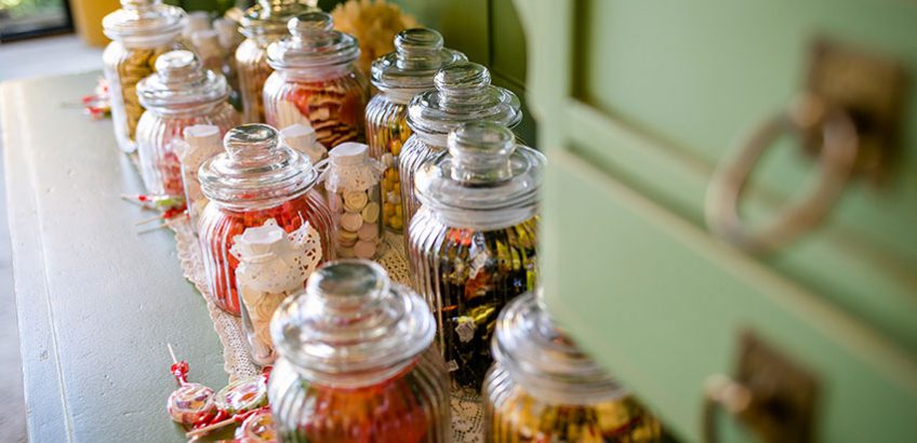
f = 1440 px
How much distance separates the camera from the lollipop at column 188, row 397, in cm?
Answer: 99.0 cm.
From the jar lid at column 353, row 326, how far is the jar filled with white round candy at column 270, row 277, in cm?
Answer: 16.6 cm.
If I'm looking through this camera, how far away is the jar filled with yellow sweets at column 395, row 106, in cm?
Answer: 117.6 cm.
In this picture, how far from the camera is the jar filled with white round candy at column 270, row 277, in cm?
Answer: 99.9 cm.
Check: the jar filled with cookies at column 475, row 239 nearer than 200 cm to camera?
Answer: Yep.
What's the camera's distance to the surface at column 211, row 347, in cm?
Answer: 107.0 cm.
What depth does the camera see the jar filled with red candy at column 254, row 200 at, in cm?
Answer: 106.8 cm.
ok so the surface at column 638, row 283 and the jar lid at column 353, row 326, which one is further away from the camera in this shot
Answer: The jar lid at column 353, row 326.
